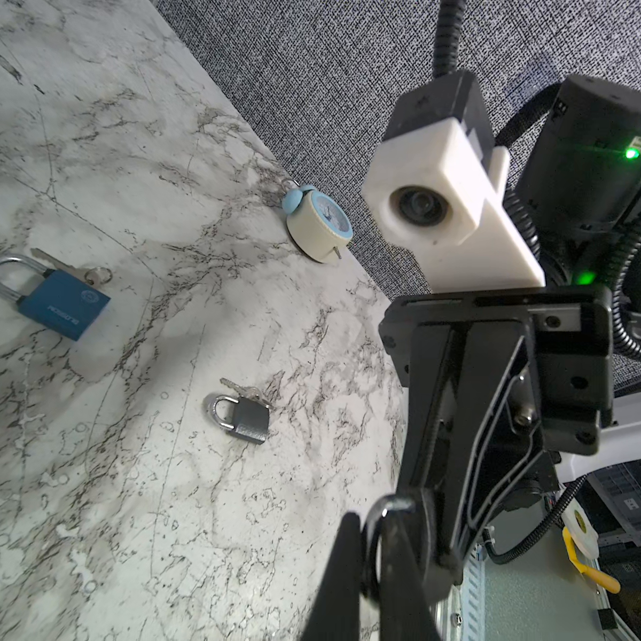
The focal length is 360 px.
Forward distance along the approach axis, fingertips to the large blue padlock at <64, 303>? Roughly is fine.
0.16 meters
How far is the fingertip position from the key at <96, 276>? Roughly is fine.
0.28 meters
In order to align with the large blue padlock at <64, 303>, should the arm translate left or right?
Left
